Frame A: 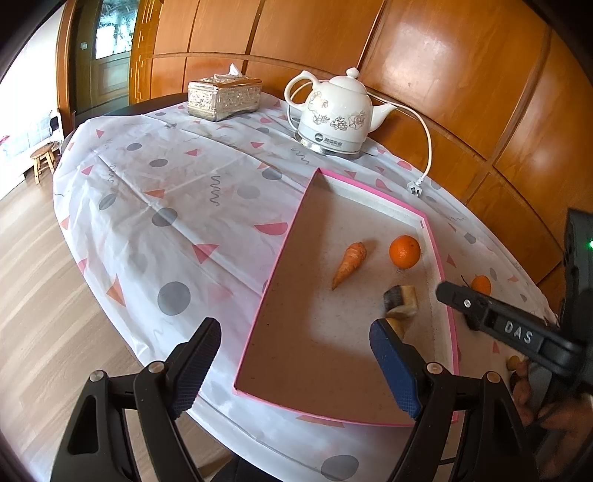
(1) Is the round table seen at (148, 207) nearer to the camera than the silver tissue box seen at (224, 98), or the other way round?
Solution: Weighing the silver tissue box seen at (224, 98) against the round table seen at (148, 207) for camera distance, the nearer is the round table.
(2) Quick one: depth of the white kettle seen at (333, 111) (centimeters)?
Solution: The depth of the white kettle seen at (333, 111) is 36.1 centimetres.
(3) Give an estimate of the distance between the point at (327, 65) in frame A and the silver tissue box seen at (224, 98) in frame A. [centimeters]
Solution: The silver tissue box seen at (224, 98) in frame A lies at a distance from the point at (327, 65) in frame A of about 28.8 centimetres.
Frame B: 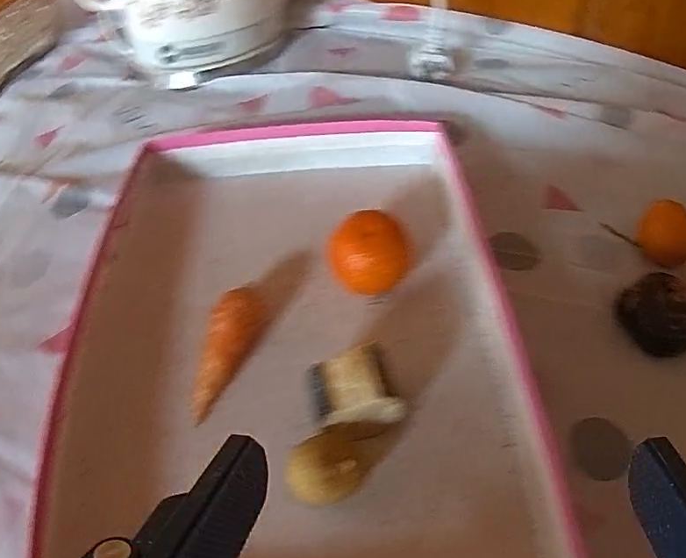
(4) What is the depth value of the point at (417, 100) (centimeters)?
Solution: In this image, the depth of the point at (417, 100) is roughly 37.2 centimetres.
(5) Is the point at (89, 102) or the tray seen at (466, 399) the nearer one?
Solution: From the camera's viewpoint, the closer of the point at (89, 102) and the tray seen at (466, 399) is the tray seen at (466, 399).
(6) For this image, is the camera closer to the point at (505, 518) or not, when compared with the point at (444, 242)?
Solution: yes
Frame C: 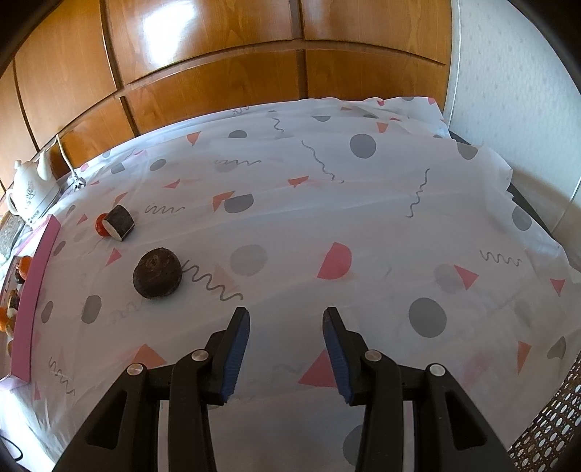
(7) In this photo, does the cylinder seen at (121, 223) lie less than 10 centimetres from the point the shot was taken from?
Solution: no
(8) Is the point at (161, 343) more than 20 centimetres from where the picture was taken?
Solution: no
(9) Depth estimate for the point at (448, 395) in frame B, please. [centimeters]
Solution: The point at (448, 395) in frame B sits 22.2 centimetres from the camera.
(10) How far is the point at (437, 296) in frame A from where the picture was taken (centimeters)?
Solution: The point at (437, 296) in frame A appears at a camera distance of 17.1 centimetres.
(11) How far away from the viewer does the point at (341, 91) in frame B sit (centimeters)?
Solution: The image puts the point at (341, 91) in frame B at a depth of 37.3 centimetres.
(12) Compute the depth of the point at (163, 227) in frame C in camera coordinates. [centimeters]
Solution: The point at (163, 227) in frame C appears at a camera distance of 21.2 centimetres.
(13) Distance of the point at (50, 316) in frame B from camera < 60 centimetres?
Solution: yes
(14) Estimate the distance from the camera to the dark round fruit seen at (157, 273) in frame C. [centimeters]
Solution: The depth at the dark round fruit seen at (157, 273) in frame C is 14.8 centimetres.
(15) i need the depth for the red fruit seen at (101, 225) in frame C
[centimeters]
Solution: The red fruit seen at (101, 225) in frame C appears at a camera distance of 20.1 centimetres.
